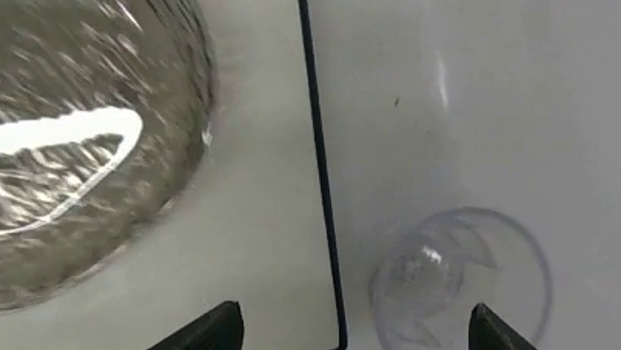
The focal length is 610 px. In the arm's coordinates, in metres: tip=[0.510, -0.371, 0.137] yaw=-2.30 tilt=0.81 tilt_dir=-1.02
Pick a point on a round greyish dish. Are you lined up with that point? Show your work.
Round greyish dish: pixel (466, 258)
Spot straight below the gripper: (290, 256)
Gap right in the image ≈ 0.080 m
Gap up in the image ≈ -0.004 m
Image right, in the arm's axes = (cos(yaw), sin(yaw)) = (cos(-2.30), sin(-2.30)) = (-0.666, -0.746)
Image up, in the arm's axes = (-sin(yaw), cos(yaw)) = (0.746, -0.666)
Move = gap right × image right + gap up × image up = 0.080 × (-0.666, -0.746) + (-0.004) × (0.746, -0.666) = (-0.056, -0.057) m
New position = tip + move = (0.510, -0.371) + (-0.056, -0.057) = (0.454, -0.428) m
Length of the move = √((-0.056)² + (-0.057)²) = 0.080 m
Lined up (within 0.02 m)? 0.080 ≥ 0.02, so no
